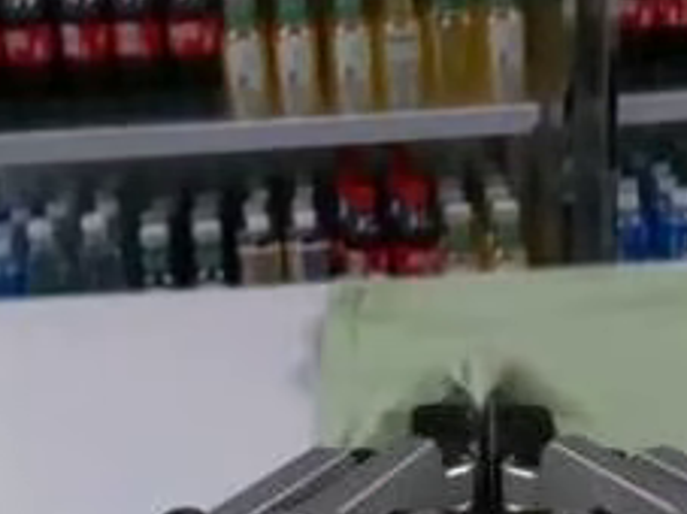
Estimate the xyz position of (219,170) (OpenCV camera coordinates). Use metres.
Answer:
(-0.199, -0.142, 1.638)

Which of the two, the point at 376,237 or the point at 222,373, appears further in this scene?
the point at 376,237

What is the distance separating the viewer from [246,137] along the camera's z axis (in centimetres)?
134.6

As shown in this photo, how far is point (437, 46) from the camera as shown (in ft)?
4.499

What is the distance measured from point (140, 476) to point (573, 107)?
993 millimetres

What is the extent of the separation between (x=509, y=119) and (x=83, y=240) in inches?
24.48

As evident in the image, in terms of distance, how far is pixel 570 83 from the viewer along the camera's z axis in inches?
50.52

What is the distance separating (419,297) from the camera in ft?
1.887

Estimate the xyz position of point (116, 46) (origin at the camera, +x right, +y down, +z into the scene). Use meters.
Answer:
(-0.300, -0.281, 1.338)

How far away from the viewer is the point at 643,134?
5.339ft

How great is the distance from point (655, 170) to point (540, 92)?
0.952 feet

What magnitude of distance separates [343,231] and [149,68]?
13.81 inches

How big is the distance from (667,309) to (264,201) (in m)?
1.006

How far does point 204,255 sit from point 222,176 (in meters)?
0.240

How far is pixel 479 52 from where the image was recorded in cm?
137.1

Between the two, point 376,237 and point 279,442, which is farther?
point 376,237

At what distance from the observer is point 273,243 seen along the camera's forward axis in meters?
1.418

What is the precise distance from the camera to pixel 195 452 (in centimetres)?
43.8

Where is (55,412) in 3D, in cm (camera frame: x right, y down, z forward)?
(-13.1, 7.1, 47.6)

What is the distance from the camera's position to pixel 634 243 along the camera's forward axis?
56.33 inches

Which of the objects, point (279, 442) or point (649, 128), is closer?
point (279, 442)
